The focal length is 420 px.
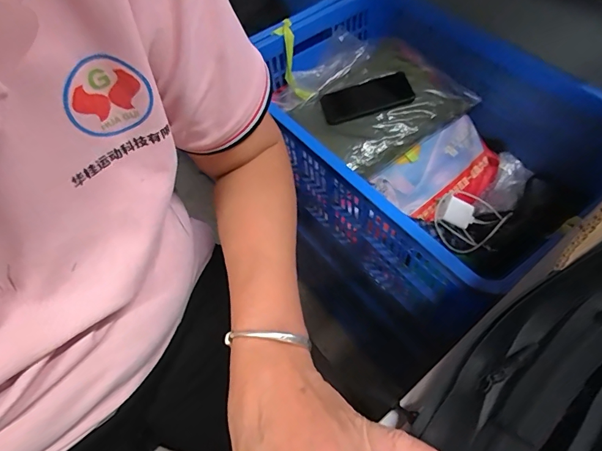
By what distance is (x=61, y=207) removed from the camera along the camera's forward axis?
23.9cm

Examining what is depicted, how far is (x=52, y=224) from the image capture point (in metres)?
0.239

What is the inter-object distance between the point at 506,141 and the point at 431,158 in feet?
0.521

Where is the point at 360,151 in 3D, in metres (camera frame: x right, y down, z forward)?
(0.108, -0.133, 0.756)

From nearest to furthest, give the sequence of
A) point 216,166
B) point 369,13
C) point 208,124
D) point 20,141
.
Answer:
point 20,141
point 208,124
point 216,166
point 369,13

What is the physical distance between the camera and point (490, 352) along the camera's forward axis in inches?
10.48

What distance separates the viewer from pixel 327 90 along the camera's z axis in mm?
842

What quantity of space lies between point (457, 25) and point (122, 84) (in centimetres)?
74.0

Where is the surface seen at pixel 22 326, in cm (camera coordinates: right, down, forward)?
(-16.8, 6.1, 25.4)

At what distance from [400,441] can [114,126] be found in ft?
0.814

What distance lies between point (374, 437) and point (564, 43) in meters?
0.657

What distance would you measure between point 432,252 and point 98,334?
37.3cm

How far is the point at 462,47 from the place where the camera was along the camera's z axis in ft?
2.566

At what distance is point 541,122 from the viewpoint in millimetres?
726

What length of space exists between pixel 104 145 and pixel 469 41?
73.8 cm

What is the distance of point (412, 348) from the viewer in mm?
744

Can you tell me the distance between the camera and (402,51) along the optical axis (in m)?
0.849

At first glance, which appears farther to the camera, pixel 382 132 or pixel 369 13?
pixel 369 13

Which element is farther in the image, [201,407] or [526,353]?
[201,407]

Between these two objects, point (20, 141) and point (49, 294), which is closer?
point (20, 141)

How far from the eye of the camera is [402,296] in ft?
2.303

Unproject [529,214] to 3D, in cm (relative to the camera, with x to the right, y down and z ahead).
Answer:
(44.2, -2.1, 80.2)

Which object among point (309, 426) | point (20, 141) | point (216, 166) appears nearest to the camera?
point (20, 141)
